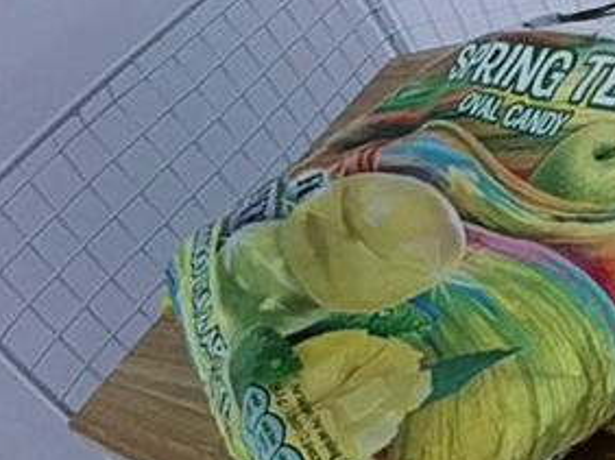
Estimate the distance between the camera and pixel <384, 230>. -> 10.6 centimetres
If you stretched a string from pixel <384, 230> straight to pixel <522, 227>, how long would it be? -> 1.9 centimetres
Estimate the distance between the camera and pixel <491, 162>. -> 10.9 centimetres
How much farther into the scene does pixel <158, 448> lie than pixel <522, 227>? -> 8.0 centimetres
I want to know how far pixel <169, 354> is from pixel <517, 345>. -> 14.0 centimetres
Pixel <169, 354> or pixel <517, 345>, farther from camera? -> Pixel <169, 354>
Is pixel <596, 439> less than 9 centimetres away from where the picture was taken? -> No
